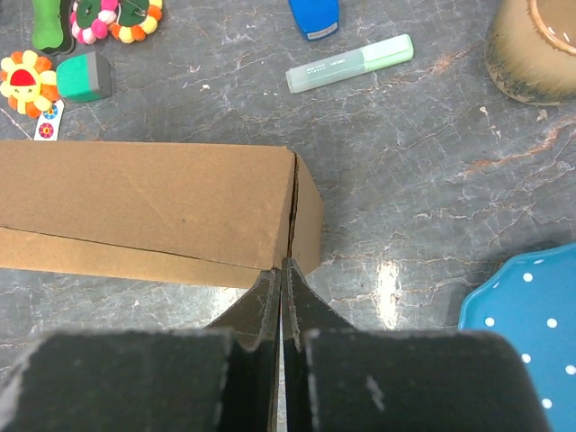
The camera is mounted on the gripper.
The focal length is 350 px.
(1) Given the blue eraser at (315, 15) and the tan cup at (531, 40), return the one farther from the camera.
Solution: the blue eraser
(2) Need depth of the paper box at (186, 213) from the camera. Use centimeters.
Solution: about 16.6 centimeters
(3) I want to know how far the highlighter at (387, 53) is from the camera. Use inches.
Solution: about 12.4 inches
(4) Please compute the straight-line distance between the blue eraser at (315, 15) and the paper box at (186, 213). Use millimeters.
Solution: about 256 millimeters
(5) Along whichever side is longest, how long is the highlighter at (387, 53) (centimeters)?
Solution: about 11.6 centimeters
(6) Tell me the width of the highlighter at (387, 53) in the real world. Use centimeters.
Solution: about 2.3 centimeters
